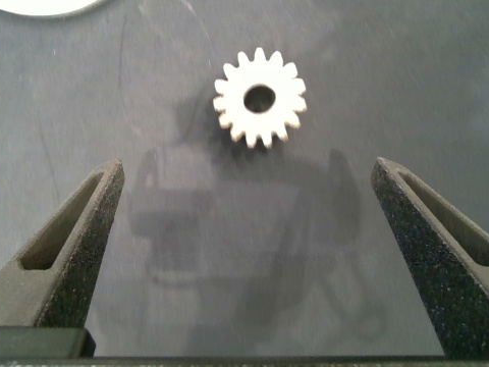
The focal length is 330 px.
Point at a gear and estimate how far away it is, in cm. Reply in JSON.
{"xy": [259, 102], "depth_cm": 16.3}
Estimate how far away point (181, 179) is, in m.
0.19
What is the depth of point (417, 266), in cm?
9.8
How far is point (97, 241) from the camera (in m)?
0.10
